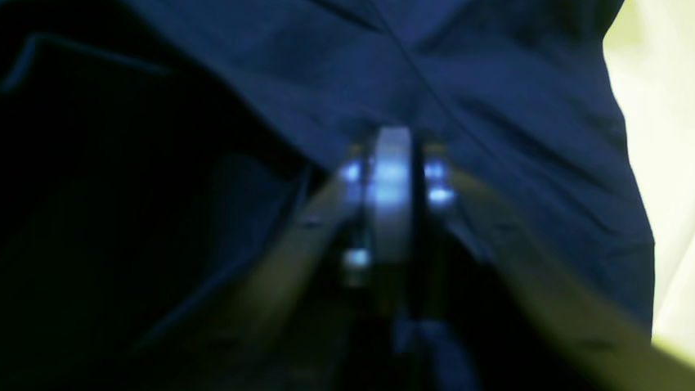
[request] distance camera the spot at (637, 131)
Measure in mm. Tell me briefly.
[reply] Seen from the camera, the spot at (637, 131) lies at a depth of 254mm.
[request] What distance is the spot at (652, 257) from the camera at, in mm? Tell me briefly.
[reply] From where the picture was taken, the spot at (652, 257) is about 229mm away.
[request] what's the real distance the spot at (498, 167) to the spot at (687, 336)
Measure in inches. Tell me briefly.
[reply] The distance of the spot at (498, 167) from the spot at (687, 336) is about 6.0in.
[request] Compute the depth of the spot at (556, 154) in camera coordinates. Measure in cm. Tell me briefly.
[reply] Seen from the camera, the spot at (556, 154) lies at a depth of 22.1cm.
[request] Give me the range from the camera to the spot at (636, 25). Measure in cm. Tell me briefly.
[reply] The distance from the camera to the spot at (636, 25) is 26.6cm.
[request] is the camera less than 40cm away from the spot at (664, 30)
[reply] yes
